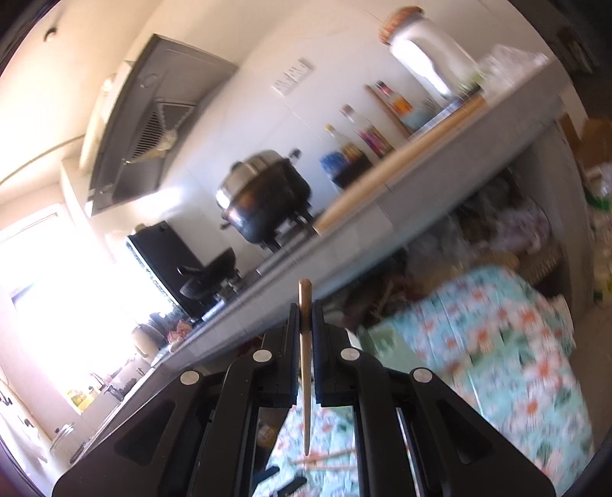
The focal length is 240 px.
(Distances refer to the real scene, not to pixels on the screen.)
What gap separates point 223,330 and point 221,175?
0.779 metres

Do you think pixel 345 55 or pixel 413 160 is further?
pixel 345 55

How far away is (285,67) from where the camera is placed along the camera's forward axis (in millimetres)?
780

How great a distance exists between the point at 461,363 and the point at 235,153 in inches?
44.41

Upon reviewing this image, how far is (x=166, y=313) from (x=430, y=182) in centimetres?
164.0

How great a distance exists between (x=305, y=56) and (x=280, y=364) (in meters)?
1.088

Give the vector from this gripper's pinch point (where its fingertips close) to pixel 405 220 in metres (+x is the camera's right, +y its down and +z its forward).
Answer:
(0.173, -0.092, 0.245)

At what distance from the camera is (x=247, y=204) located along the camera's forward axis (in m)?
0.640

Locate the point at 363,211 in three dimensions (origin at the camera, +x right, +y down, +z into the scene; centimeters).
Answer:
(10.2, -7.1, 39.1)

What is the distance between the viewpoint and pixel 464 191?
14.13 inches

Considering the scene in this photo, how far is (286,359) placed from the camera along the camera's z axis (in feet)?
0.264

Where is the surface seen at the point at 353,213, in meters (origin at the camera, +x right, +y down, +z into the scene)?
(0.087, -0.067, 0.398)

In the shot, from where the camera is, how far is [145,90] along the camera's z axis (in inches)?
21.82

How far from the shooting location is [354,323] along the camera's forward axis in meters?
0.720

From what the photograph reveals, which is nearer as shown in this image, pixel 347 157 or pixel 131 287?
pixel 347 157

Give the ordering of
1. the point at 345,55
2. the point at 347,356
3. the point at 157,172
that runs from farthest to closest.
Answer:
the point at 157,172, the point at 345,55, the point at 347,356

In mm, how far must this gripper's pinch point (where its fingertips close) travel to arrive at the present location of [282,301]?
397

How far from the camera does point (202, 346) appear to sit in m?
0.705

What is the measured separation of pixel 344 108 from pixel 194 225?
1009 mm

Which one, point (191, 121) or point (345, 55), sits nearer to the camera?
point (345, 55)

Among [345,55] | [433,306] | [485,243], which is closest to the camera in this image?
[433,306]

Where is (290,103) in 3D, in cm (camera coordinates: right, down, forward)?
(-5.5, -62.8, 84.7)

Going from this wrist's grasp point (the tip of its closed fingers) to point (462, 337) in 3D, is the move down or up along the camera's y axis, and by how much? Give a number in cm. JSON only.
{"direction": "down", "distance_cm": 11.2}

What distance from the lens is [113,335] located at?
1.227 m

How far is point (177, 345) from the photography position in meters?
0.841

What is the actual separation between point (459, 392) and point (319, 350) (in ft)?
1.058

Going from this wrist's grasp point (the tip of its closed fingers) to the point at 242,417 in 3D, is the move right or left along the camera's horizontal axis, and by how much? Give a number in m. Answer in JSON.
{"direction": "left", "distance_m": 0.018}
